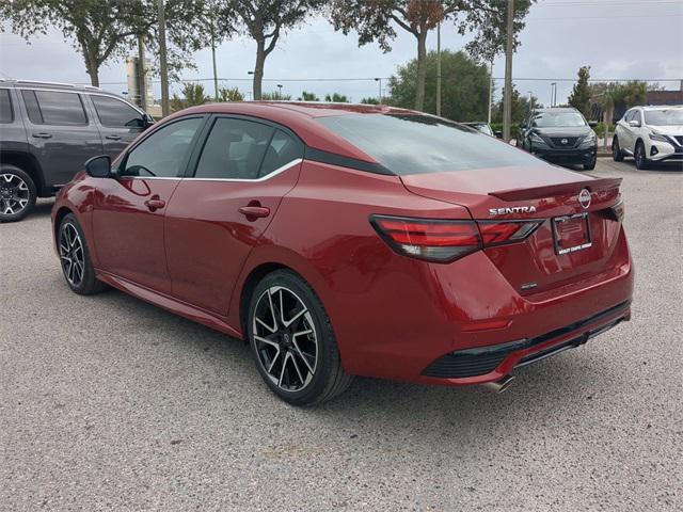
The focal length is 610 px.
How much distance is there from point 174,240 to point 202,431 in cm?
132

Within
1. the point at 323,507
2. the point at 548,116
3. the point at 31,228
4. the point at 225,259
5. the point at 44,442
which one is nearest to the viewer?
the point at 323,507

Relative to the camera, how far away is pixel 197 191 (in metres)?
3.66

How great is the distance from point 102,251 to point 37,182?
5.38 metres

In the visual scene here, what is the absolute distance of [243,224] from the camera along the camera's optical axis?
10.7ft

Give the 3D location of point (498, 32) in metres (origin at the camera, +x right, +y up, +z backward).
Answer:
(7.81, 11.10, -30.22)

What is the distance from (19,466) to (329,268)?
1.61 meters

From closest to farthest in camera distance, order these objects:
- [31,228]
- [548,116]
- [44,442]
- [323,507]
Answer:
[323,507] < [44,442] < [31,228] < [548,116]

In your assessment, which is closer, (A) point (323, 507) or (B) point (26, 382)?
(A) point (323, 507)

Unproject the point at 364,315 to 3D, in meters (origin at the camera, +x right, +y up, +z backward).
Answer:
(0.10, -0.26, -2.71)

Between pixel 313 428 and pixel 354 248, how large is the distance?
3.12ft

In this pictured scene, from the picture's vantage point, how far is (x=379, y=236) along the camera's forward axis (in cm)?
262

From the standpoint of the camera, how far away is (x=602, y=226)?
3105 mm

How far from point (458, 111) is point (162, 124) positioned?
67.9m

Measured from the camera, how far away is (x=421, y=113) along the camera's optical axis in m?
4.11

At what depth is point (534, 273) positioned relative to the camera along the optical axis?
2.70 metres

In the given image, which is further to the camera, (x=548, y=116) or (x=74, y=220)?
(x=548, y=116)

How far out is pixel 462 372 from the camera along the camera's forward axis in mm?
2588

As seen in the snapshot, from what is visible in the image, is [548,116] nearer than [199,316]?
No

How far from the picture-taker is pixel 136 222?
419 centimetres

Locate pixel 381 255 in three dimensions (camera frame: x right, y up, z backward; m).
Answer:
(0.17, 0.00, -2.62)

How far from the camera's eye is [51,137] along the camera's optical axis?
9.13 m

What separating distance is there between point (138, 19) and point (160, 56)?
3483mm
